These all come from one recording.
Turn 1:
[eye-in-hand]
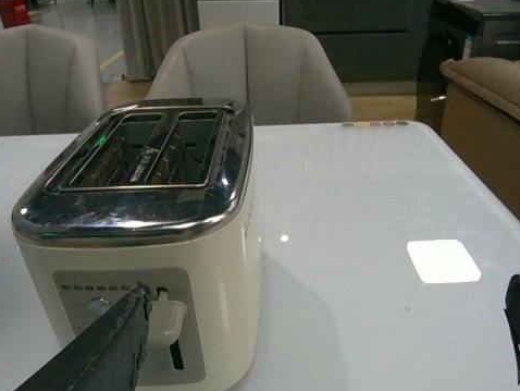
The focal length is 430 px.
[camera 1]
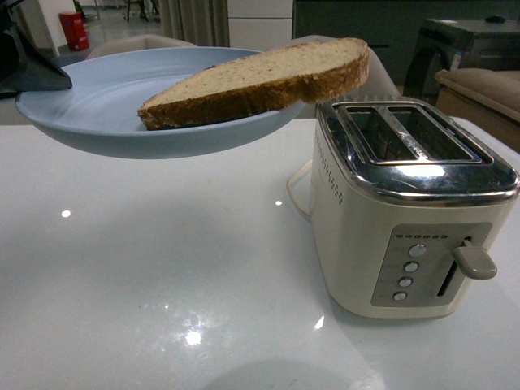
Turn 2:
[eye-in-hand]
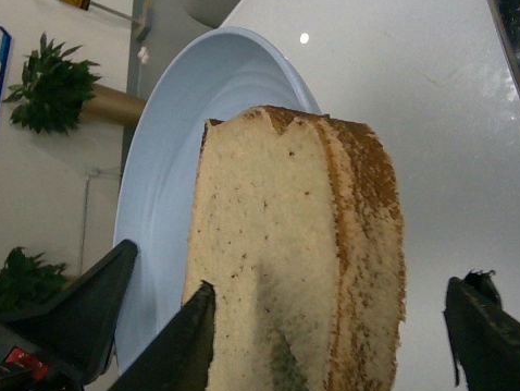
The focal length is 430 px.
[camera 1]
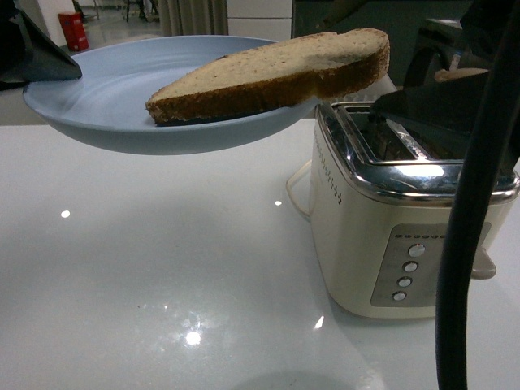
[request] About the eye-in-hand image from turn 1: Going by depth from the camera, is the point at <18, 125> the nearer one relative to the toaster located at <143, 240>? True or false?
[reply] False.
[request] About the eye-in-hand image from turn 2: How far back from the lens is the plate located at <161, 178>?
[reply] About 271 mm.
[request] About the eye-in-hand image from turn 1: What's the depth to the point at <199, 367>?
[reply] About 314 mm.
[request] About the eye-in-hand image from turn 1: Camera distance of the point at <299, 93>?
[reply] About 1046 mm.
